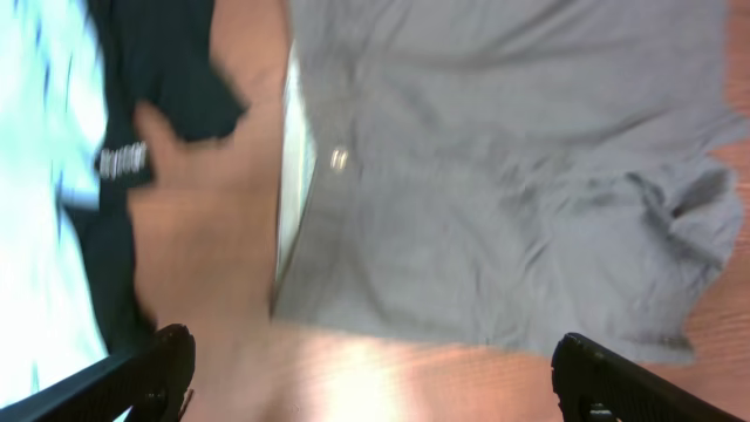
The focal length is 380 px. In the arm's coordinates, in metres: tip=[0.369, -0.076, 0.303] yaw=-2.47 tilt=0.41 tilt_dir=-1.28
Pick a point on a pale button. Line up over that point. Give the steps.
Pale button: at (340, 156)
Going straight down, the gripper lands at: (329, 221)
Gap right in the image ≈ 0.012 m
Gap up in the image ≈ 0.068 m
Image right, in the arm's axes = (cos(yaw), sin(yaw)) = (cos(-2.47), sin(-2.47)) = (-0.783, -0.622)
Image up, in the arm's axes = (-sin(yaw), cos(yaw)) = (0.622, -0.783)
Move = gap right × image right + gap up × image up = 0.012 × (-0.783, -0.622) + 0.068 × (0.622, -0.783) = (0.033, -0.061) m
New position = tip + move = (0.369, -0.076) + (0.033, -0.061) = (0.402, -0.137) m
Length of the move = √(0.033² + (-0.061)²) = 0.069 m
Already lined up (within 0.02 m)? 0.069 ≥ 0.02, so no
